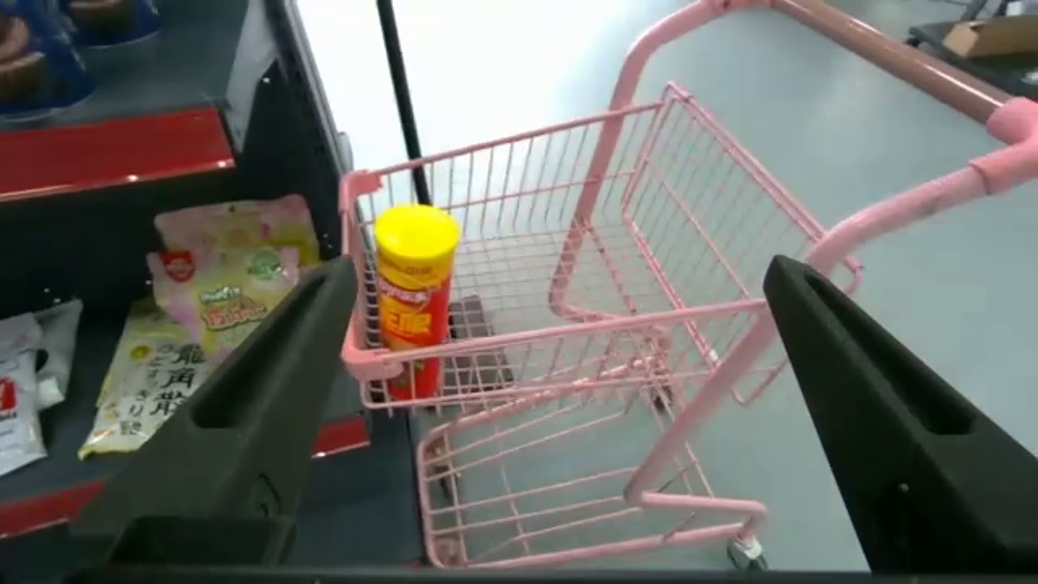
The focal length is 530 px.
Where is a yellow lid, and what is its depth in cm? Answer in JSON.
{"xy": [416, 227], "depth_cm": 43.2}
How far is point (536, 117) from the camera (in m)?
2.271
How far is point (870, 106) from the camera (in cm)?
241.2
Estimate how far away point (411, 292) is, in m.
0.443
